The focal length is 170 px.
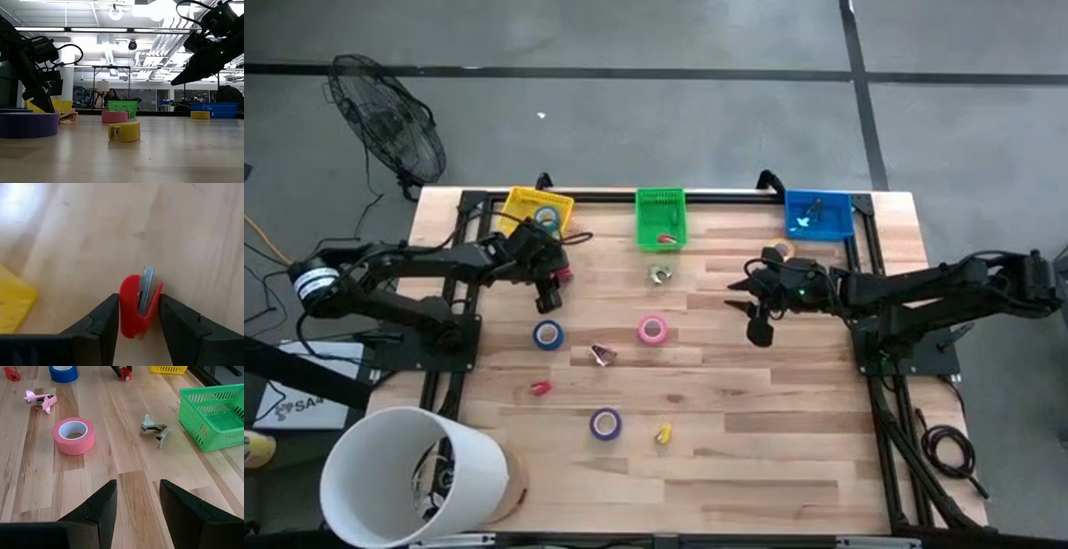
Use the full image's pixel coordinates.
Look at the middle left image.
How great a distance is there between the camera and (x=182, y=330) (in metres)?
0.072

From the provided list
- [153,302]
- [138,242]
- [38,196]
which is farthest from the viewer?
[38,196]

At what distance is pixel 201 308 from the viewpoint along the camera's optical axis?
0.375 ft

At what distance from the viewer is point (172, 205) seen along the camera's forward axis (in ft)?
0.431

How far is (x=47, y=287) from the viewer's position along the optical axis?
0.451ft

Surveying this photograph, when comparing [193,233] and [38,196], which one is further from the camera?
[38,196]

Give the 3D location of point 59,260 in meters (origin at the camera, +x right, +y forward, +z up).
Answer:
(-0.053, 0.140, 0.012)

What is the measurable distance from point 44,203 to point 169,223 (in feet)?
0.378

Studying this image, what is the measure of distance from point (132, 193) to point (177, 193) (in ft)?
0.120

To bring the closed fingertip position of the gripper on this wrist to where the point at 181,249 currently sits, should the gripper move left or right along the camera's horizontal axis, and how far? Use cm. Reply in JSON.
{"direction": "right", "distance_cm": 3.3}

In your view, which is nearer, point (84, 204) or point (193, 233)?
point (193, 233)

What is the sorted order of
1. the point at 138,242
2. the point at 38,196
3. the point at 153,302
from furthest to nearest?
the point at 38,196, the point at 138,242, the point at 153,302

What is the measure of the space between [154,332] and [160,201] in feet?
0.339

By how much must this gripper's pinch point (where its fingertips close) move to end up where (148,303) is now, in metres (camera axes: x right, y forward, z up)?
(0.006, 0.002, 0.001)

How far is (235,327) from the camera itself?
0.108 m

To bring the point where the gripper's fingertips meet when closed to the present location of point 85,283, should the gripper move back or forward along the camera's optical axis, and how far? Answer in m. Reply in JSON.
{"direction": "forward", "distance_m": 0.023}

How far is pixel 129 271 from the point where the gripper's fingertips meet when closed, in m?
0.030

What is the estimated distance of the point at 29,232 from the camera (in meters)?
0.150

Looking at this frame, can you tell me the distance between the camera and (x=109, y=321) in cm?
7.2

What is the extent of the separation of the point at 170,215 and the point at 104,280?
73 millimetres

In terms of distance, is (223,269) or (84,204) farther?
(84,204)

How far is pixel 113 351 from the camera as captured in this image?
0.285 feet

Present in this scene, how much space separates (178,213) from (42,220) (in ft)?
0.388

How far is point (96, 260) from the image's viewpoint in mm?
134

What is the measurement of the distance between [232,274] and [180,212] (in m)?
0.060

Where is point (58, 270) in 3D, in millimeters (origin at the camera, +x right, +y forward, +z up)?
(-53, 139, 4)

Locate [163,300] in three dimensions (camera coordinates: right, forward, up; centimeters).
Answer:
(2.4, 9.5, -1.5)
